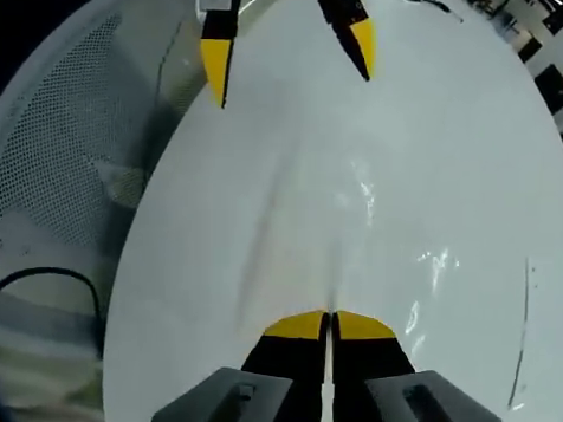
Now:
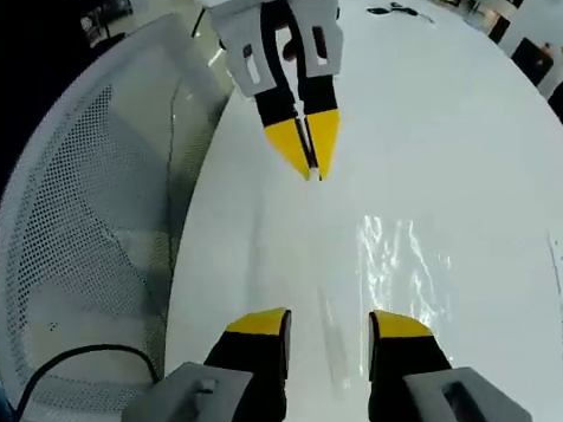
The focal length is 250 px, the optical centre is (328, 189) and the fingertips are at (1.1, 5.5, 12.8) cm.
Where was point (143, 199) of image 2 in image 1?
[126, 132]
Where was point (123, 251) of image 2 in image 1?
[94, 181]
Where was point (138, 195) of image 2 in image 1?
[120, 127]
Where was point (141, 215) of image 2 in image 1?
[119, 148]
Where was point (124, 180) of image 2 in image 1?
[109, 109]
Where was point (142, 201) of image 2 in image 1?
[125, 135]
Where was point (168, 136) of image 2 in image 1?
[162, 72]
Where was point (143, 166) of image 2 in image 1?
[131, 98]
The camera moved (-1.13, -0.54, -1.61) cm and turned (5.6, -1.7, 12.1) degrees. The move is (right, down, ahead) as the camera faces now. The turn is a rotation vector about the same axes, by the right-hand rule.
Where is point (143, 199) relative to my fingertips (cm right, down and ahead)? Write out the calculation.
Same point in image 1: (126, 132)
Lens distortion: too large to triangulate
Depth by eye ≈ 20.4 cm
Right of the camera ≈ -18.8 cm
Down from the camera ≈ 1.0 cm
Offset = (right, down, depth) - fingertips = (-18.8, 1.0, 20.4) - (1.1, 5.5, 12.8) = (-19.9, -4.5, 7.6) cm
Is that point where the fingertips would close? no
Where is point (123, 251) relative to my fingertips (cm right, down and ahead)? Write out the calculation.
Same point in image 1: (94, 181)
Lens distortion: too large to triangulate
Depth by eye ≈ 17.0 cm
Right of the camera ≈ -19.1 cm
Down from the camera ≈ 5.8 cm
Offset = (right, down, depth) - fingertips = (-19.1, 5.8, 17.0) - (1.1, 5.5, 12.8) = (-20.2, 0.3, 4.2) cm
Is that point where the fingertips would close? no
